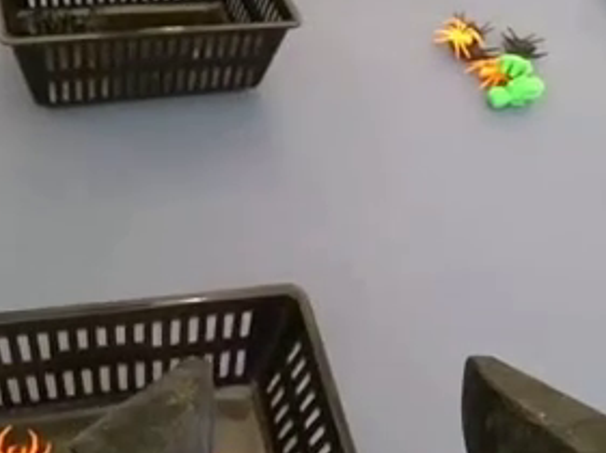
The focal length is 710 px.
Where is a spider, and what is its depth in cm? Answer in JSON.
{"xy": [460, 33], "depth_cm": 47.4}
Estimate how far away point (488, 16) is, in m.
0.504
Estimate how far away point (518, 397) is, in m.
0.089
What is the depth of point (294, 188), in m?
0.376
